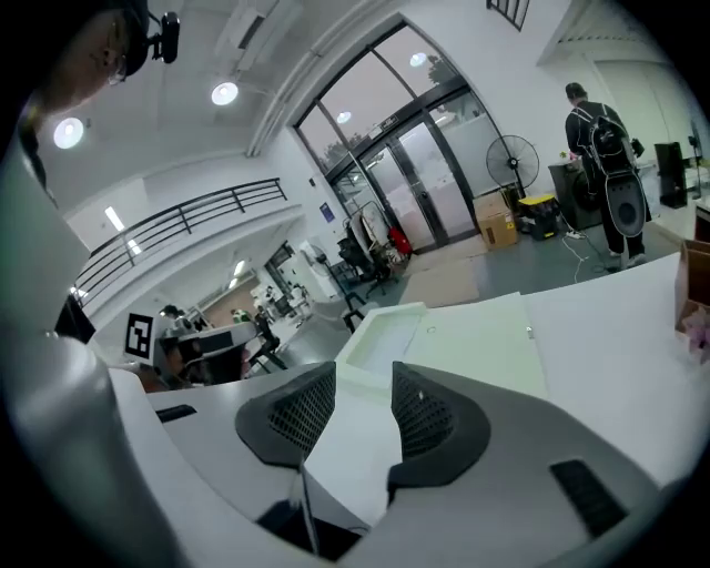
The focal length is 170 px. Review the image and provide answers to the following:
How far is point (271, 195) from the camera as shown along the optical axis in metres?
3.949

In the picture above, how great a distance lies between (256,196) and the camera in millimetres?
3630

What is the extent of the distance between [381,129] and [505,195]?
8.446ft

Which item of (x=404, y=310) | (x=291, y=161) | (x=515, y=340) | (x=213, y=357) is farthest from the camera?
(x=291, y=161)

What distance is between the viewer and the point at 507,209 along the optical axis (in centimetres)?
180.9

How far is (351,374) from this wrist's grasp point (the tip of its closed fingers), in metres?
0.381

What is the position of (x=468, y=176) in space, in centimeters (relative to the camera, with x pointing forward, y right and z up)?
(237.7, 186.4, 187.1)

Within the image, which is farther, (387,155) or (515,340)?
(387,155)

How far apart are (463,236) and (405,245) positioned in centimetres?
117.3

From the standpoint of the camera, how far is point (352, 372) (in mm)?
436

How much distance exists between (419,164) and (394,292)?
2450 millimetres

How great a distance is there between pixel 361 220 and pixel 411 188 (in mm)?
1204

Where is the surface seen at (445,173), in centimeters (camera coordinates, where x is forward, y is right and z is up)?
(255.2, 149.7, 198.9)

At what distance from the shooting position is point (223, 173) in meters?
3.053

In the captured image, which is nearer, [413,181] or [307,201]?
[413,181]

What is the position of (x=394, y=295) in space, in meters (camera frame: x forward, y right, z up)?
(2.588, 0.493, -0.199)

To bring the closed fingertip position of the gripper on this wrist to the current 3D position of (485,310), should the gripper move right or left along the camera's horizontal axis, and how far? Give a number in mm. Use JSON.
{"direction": "right", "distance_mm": 362}

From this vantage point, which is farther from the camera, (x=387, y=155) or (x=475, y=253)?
(x=387, y=155)

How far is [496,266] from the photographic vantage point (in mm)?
1749

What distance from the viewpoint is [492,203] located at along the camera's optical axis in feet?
6.976

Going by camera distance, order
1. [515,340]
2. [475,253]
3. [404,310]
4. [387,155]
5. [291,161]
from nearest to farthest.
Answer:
1. [515,340]
2. [404,310]
3. [475,253]
4. [387,155]
5. [291,161]

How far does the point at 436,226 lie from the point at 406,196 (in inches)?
33.98

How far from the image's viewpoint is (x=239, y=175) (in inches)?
132.05

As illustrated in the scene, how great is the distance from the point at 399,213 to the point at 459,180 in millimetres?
1364

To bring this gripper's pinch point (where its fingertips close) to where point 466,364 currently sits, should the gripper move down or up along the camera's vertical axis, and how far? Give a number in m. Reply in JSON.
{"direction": "down", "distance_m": 0.131}

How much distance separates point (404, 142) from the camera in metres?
2.581

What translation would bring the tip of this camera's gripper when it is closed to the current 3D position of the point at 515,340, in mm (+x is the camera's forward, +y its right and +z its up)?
(185, 353, -77)
